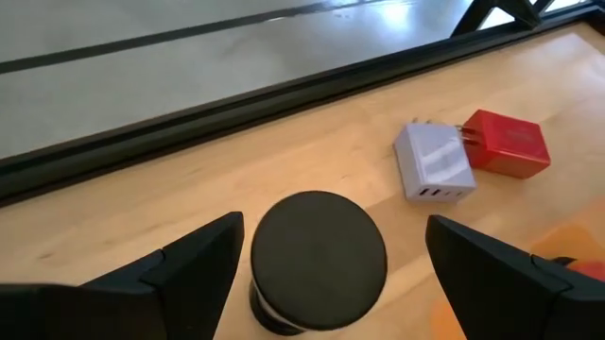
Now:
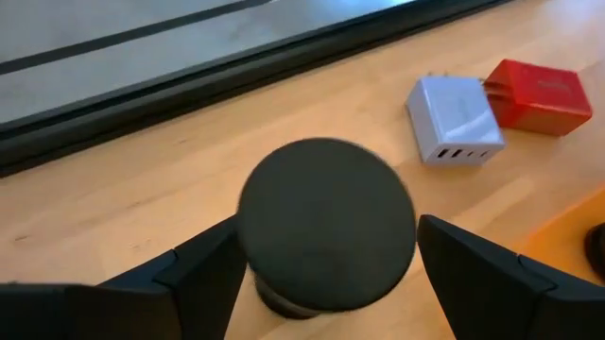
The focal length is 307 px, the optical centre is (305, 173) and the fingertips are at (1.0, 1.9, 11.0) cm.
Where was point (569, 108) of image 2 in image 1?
[532, 156]
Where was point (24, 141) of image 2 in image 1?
[47, 169]
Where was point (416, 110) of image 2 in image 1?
[402, 152]
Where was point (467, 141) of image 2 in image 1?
[445, 182]
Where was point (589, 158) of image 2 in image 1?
[548, 199]
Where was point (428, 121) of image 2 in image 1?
[412, 163]
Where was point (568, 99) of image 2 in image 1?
[531, 148]
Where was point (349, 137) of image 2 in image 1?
[343, 173]
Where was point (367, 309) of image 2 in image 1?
[344, 329]
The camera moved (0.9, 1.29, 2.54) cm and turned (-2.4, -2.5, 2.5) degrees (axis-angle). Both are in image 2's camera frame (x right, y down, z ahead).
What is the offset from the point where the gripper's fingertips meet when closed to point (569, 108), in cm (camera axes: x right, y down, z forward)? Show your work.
Match in image 1: (532, 156)
Lens distortion: small
Corrected for the turn = (532, 156) rotated by (2.4, 2.5, -2.5) degrees = (553, 132)
Disparity in y = 132 - 108 = 24 px
Pixels from centre = 132 - 173 = -41 px
Depth = (focal length × move down - pixels from centre × move ahead) / disparity = (307 × 1.29 - (-41) × 2.54) / 24 = (396.03 - (-104.14)) / 24 = 500.17 / 24 = 20.8 cm
Right of the camera ≈ 18.2 cm
Down from the camera ≈ -4.5 cm
Offset = (right, down, depth) - fingertips = (18.2, -4.5, 20.8) - (1.0, 1.9, 11.0) = (17.2, -6.4, 9.8) cm
If I closed now, would that point be between the fingertips? no
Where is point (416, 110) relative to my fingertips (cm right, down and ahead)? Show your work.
Match in image 1: (402, 152)
Lens distortion: small
Corrected for the turn = (402, 152) rotated by (2.4, 2.5, -2.5) degrees = (416, 134)
Disparity in y = 134 - 110 = 24 px
Pixels from centre = 134 - 173 = -39 px
Depth = (focal length × move down - pixels from centre × move ahead) / disparity = (307 × 1.29 - (-39) × 2.54) / 24 = (396.03 - (-99.06)) / 24 = 495.09 / 24 = 20.6 cm
Right of the camera = (x - centre x) × depth / focal length = (416 - 305) × 20.6 / 307 = 7.4 cm
Down from the camera = (y - centre y) × depth / focal length = (110 - 173) × 20.6 / 307 = -4.2 cm
Offset = (right, down, depth) - fingertips = (7.4, -4.2, 20.6) - (1.0, 1.9, 11.0) = (6.4, -6.1, 9.6) cm
If I closed now, would that point be between the fingertips? no
